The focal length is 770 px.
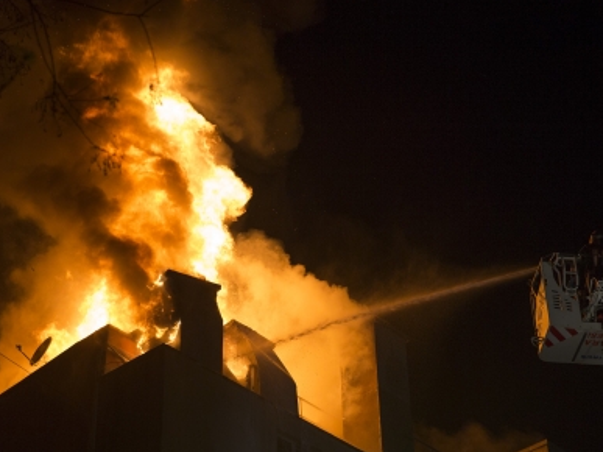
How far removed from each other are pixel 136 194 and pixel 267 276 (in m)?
6.53

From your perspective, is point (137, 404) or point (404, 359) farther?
point (404, 359)

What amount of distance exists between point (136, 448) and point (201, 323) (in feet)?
11.5

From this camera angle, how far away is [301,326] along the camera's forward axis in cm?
2558

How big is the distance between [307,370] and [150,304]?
7.93 m

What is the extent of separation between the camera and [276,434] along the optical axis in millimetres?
16389

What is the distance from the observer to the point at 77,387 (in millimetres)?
15656

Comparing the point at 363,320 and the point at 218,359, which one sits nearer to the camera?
the point at 218,359

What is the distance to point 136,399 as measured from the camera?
14438mm

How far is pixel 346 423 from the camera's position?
2197cm

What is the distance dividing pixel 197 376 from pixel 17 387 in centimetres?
497

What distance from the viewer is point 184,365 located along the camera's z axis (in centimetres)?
1473

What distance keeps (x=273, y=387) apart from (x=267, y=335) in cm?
769

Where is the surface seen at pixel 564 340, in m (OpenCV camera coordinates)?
(5.67, 2.48, 17.15)

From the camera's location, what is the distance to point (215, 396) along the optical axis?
15.2m

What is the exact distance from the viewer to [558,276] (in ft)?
57.2

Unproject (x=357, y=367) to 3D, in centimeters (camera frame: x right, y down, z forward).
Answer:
(160, 407, 2242)

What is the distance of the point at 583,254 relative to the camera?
1701cm

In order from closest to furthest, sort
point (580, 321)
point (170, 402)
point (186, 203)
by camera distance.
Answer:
point (170, 402) < point (580, 321) < point (186, 203)

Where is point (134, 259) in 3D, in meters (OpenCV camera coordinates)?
(-4.57, 0.93, 20.85)

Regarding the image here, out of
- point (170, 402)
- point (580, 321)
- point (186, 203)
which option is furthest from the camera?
point (186, 203)

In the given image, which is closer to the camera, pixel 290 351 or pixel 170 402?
pixel 170 402

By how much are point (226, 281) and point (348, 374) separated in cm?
531
